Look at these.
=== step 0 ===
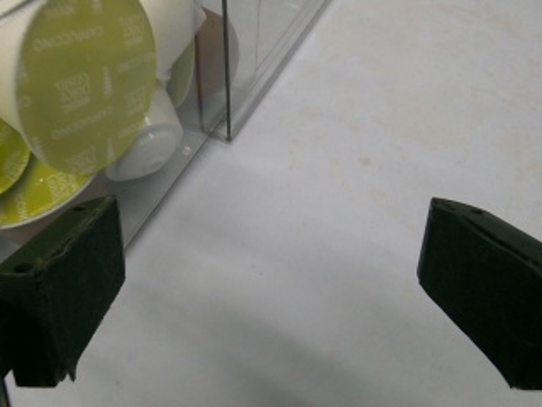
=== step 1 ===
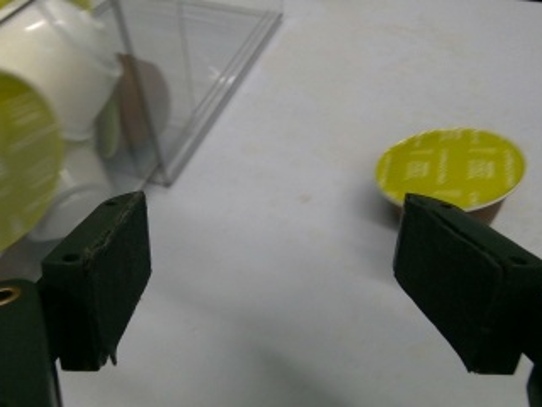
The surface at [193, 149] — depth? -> 20.2cm
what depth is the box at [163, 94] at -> 18.1cm
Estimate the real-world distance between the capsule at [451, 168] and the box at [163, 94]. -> 14.3cm
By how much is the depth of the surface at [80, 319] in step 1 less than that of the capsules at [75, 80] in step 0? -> 2.5cm
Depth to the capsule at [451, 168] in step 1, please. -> 17.9cm
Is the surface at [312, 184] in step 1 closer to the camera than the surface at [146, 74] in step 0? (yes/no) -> no
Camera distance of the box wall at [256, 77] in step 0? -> 21.9cm
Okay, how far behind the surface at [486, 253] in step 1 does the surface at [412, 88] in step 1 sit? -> 17.3cm
